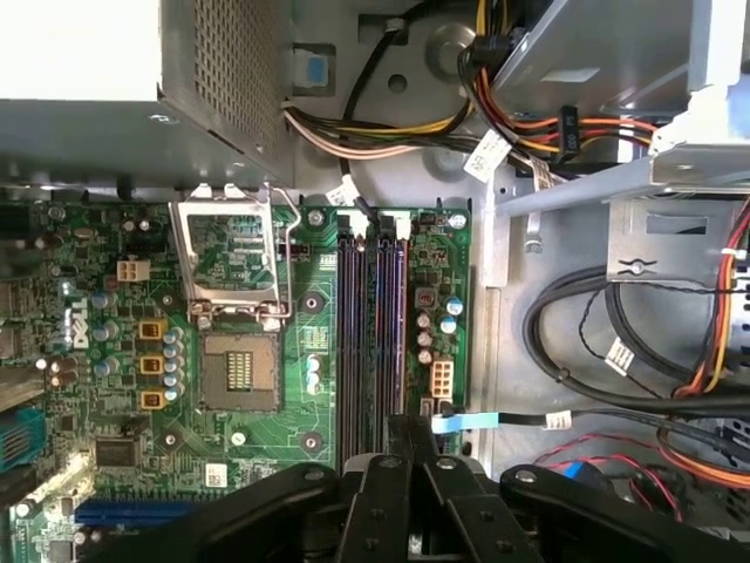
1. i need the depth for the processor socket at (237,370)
~24.2 centimetres
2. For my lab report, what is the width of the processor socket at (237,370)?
~4.0 centimetres
